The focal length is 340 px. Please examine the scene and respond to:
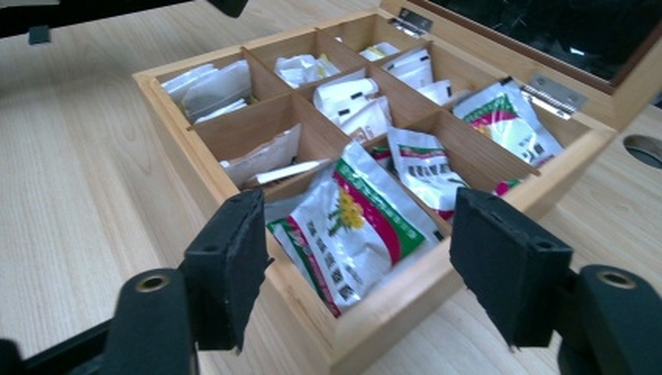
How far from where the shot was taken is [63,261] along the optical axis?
22.0cm

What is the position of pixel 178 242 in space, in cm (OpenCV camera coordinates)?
(-10.4, 3.7, 23.2)

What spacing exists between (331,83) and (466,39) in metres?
0.12

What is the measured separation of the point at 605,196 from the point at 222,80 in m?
0.32

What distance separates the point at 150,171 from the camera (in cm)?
27.5

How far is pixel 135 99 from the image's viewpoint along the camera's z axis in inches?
13.33

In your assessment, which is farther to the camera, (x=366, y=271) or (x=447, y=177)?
(x=447, y=177)

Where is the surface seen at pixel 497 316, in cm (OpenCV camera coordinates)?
(3.9, 2.9, 7.7)

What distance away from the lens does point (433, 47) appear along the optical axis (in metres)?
0.28

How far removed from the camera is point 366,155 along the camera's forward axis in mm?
166

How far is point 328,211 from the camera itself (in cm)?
17.5

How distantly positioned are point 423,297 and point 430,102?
13.2 cm

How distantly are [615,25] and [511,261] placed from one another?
226 millimetres

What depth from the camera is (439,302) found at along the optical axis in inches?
7.58

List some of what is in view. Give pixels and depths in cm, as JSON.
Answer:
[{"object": "red-and-green sachet", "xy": [352, 227], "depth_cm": 16.6}]

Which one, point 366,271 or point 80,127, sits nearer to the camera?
point 366,271

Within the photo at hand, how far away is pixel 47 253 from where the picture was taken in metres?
0.22

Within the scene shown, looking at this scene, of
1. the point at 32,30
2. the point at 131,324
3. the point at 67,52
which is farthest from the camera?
the point at 32,30
